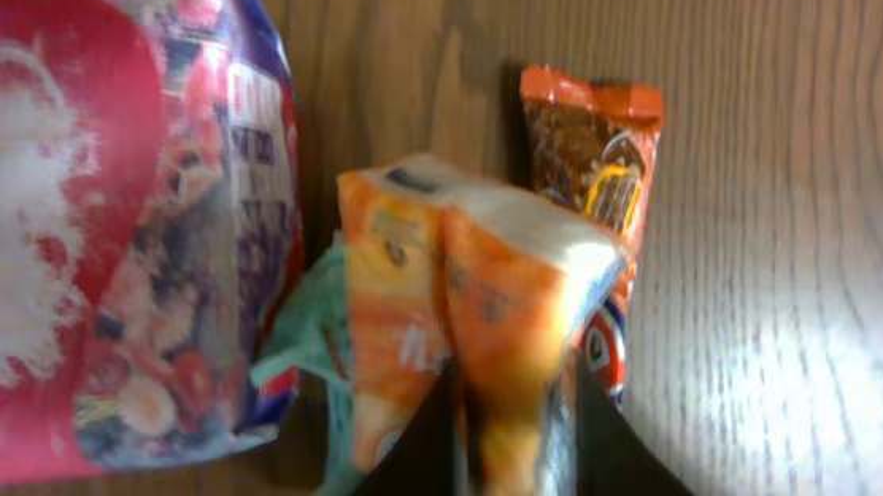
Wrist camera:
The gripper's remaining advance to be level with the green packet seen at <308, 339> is 0.042 meters.
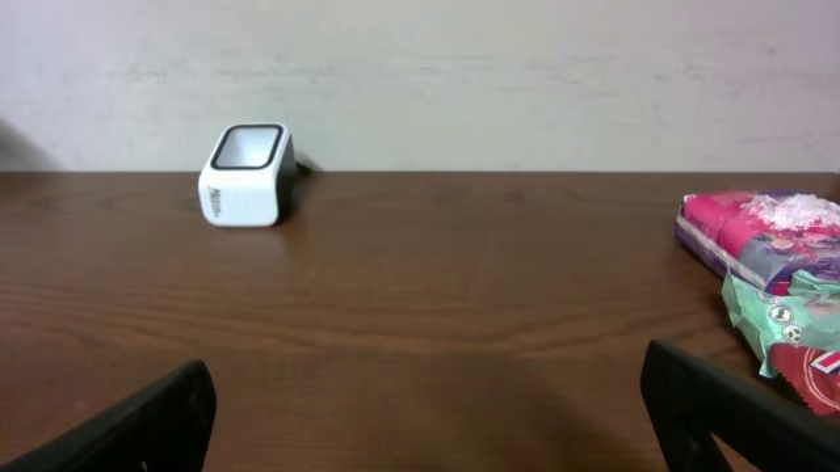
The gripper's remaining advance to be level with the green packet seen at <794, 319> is 0.166 meters.
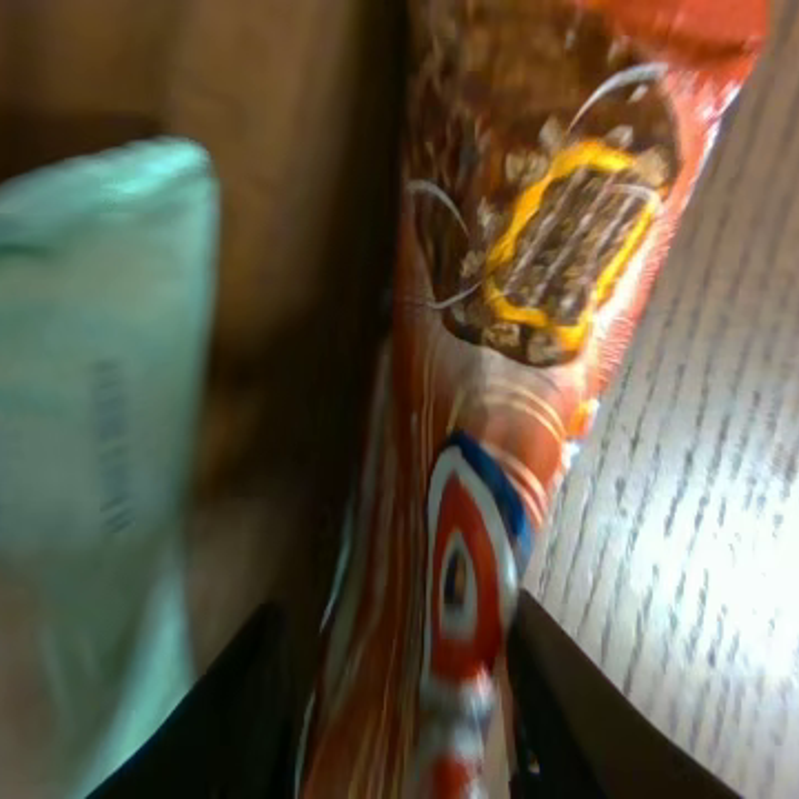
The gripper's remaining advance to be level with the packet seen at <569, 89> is 0.025 meters.
